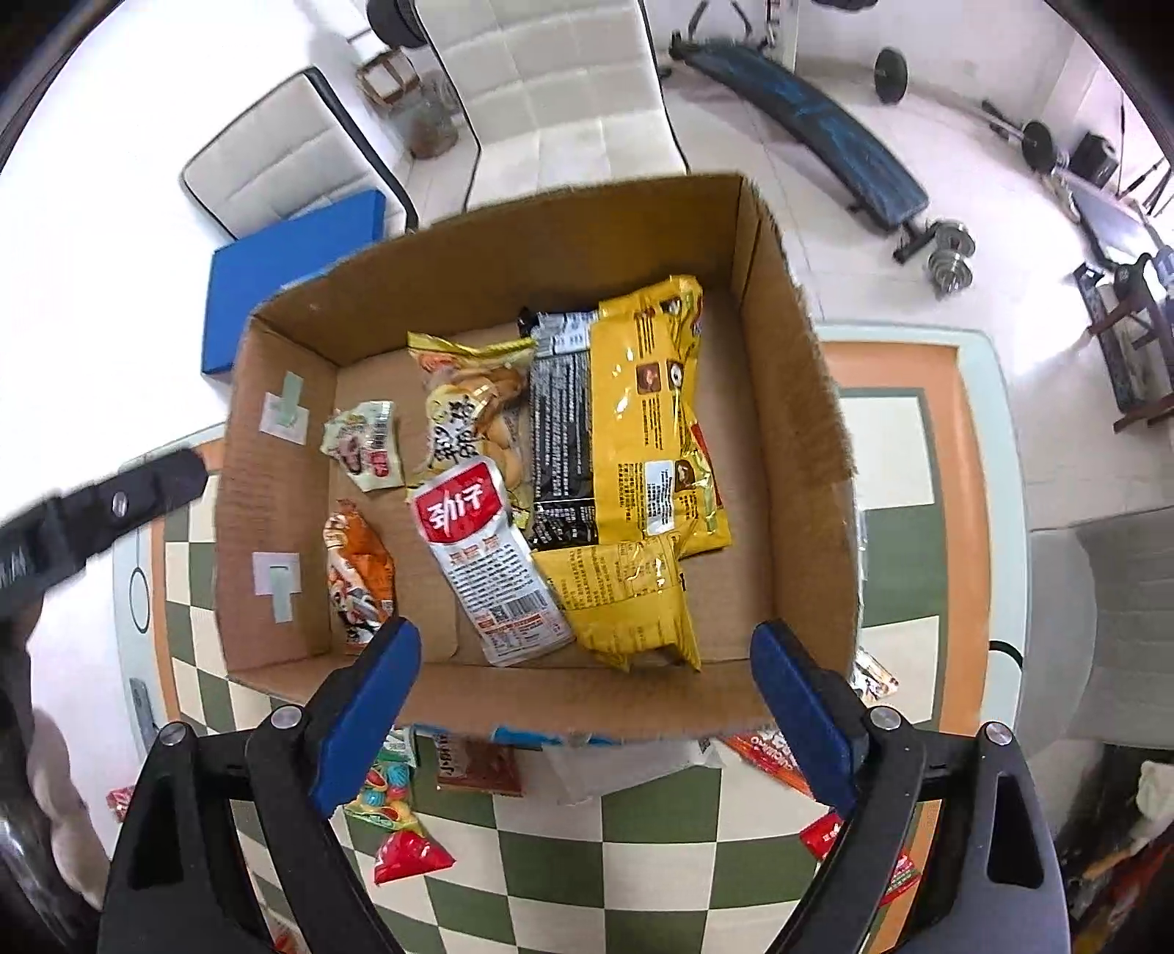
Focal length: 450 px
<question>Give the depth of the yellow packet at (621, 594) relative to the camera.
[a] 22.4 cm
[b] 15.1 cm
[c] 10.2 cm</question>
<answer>a</answer>
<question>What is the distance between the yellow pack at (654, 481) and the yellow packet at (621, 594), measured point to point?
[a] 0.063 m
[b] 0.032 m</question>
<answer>a</answer>
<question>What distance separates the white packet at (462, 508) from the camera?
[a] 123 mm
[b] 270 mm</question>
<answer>b</answer>
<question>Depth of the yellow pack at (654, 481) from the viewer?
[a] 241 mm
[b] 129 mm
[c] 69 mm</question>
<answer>a</answer>
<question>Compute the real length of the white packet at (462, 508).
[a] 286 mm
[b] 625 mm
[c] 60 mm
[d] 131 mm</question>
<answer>d</answer>
